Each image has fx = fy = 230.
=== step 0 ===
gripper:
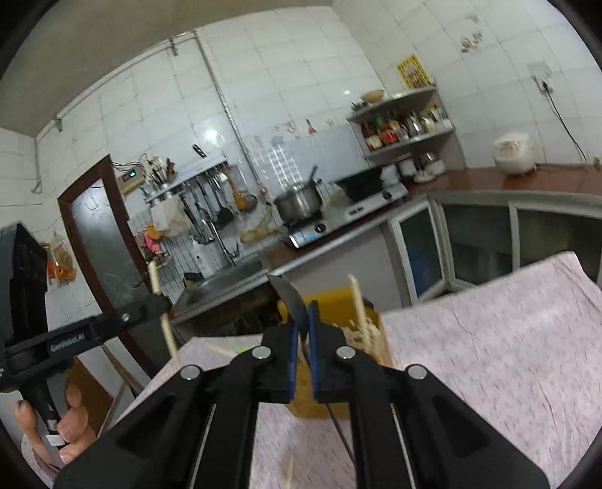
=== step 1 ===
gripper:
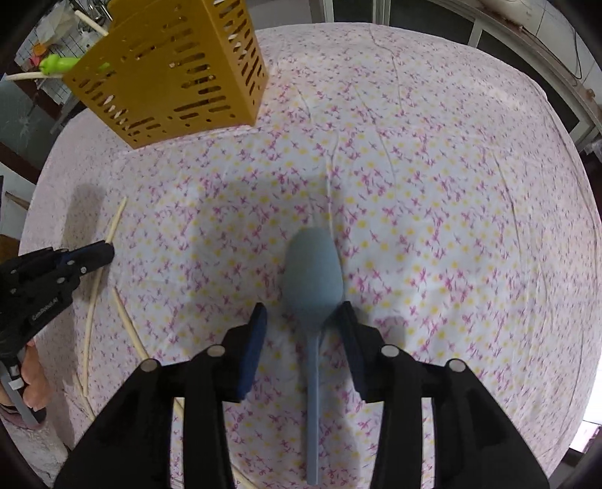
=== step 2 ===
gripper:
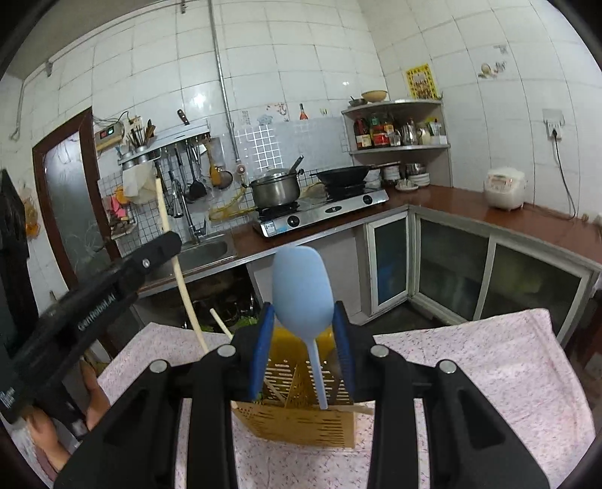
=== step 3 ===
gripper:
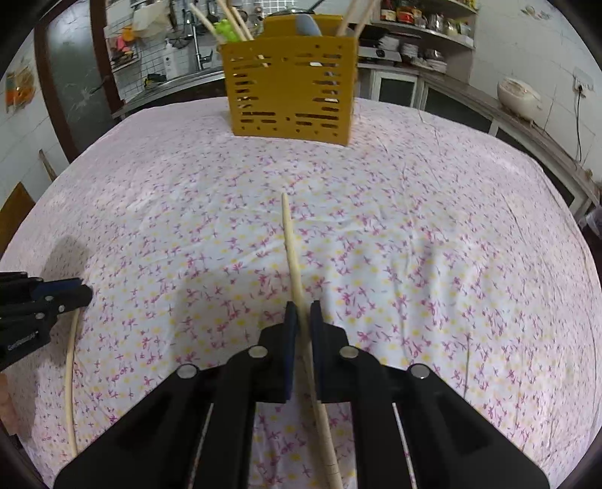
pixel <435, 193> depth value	7.6 in
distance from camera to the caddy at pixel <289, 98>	8.6 in
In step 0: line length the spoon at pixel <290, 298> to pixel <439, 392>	3.2 in
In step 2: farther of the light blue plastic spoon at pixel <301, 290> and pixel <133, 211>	pixel <133, 211>
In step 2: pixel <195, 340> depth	19.1 in
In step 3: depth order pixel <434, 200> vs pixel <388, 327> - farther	pixel <434, 200>
